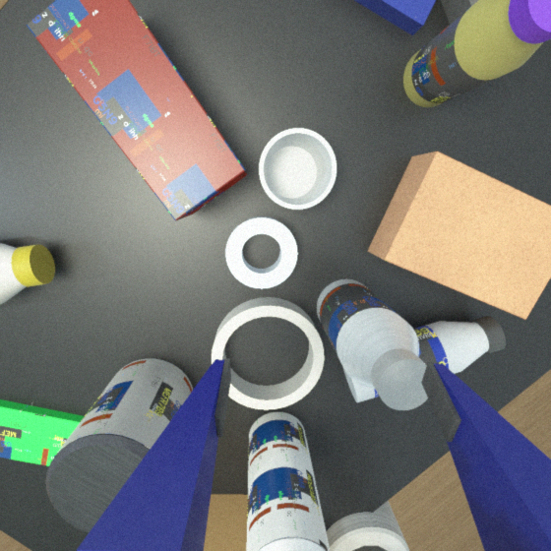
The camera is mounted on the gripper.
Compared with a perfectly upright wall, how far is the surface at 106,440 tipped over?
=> 46 degrees.
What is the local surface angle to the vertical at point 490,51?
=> 19 degrees.
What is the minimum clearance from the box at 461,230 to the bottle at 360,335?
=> 2.7cm.
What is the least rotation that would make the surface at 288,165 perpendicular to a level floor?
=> 90 degrees.
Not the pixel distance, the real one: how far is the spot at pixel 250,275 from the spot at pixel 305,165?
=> 9.7cm.
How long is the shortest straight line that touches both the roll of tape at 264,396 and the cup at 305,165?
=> 8.0cm.
